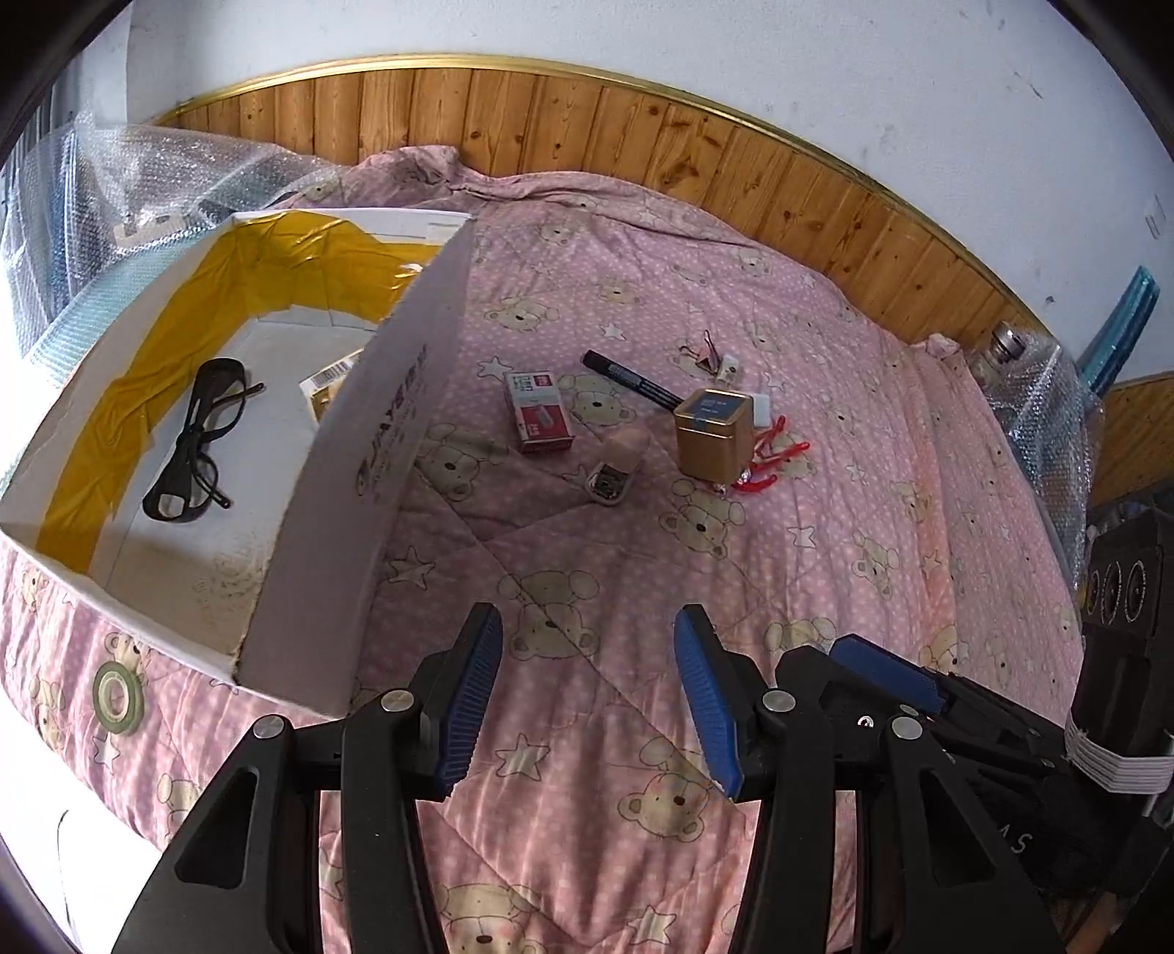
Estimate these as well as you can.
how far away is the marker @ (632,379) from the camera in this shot about 36.7 centimetres
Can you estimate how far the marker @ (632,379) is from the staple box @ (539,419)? about 10.0 centimetres
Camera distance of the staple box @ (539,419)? about 31.3 centimetres
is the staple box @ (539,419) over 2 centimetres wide yes
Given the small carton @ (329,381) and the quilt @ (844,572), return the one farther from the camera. the quilt
